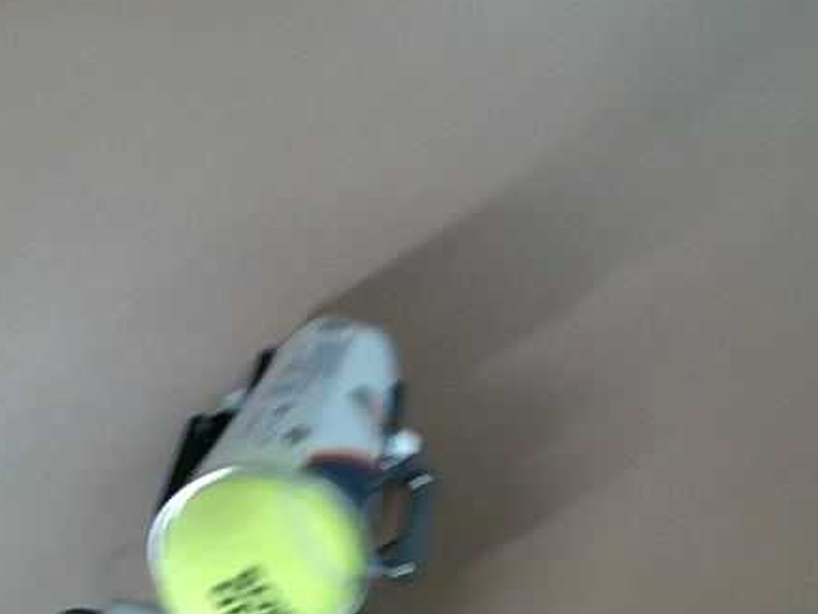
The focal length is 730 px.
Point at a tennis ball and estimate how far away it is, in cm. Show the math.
Pixel: (255, 550)
Edges: (151, 563), (366, 563)
Span in the image = 366 - 151 = 215 px
Actual span ~ 7.6 cm
Depth = focal length * actual span / span in the image = 730 * 7.6 / 215 = 25.8 cm
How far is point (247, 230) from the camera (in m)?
0.419
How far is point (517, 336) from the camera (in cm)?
43.9
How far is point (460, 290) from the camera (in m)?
0.429
